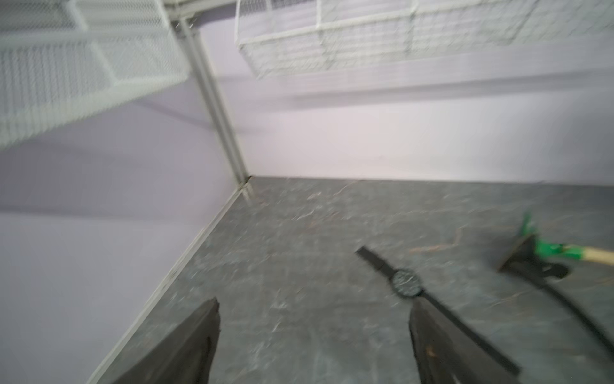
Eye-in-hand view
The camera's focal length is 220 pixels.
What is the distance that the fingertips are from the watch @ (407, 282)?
282 mm
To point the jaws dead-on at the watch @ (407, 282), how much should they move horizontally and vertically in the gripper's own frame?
right: 146 mm / down: 174 mm
